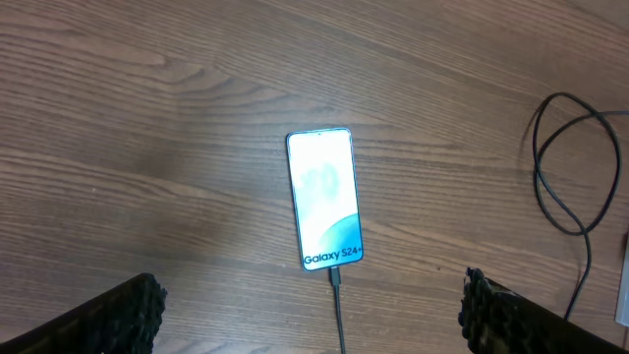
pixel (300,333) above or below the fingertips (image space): Below.
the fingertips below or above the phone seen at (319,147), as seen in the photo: Below.
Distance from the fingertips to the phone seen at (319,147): 273 millimeters.
